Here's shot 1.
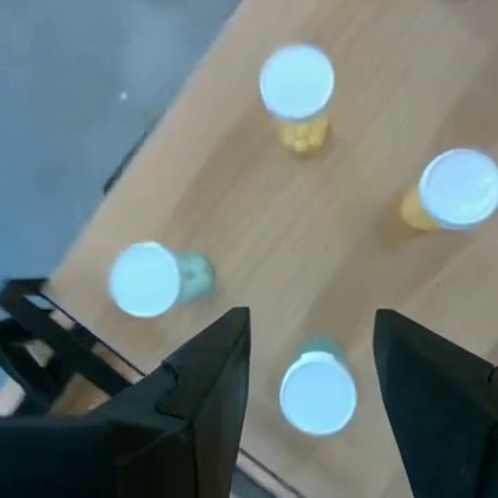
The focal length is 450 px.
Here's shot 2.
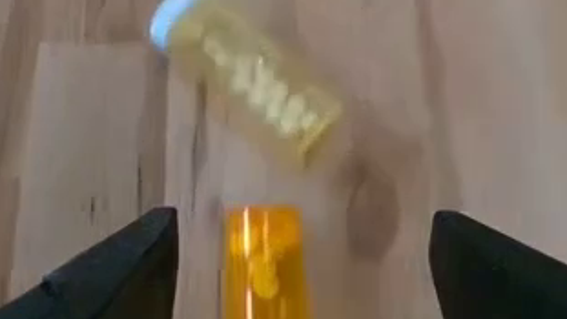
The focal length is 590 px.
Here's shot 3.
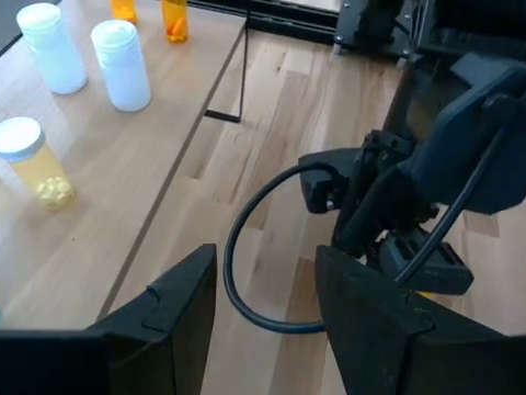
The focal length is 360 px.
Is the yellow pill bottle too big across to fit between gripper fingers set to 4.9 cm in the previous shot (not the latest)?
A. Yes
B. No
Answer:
B
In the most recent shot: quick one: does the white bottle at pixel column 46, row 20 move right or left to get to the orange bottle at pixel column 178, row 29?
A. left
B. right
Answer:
B
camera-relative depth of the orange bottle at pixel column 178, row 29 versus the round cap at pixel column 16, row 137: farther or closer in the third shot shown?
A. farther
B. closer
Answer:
A
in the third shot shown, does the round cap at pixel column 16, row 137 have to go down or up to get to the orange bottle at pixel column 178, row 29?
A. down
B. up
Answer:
B
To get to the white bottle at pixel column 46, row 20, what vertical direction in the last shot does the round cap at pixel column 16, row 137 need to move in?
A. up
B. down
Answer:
A
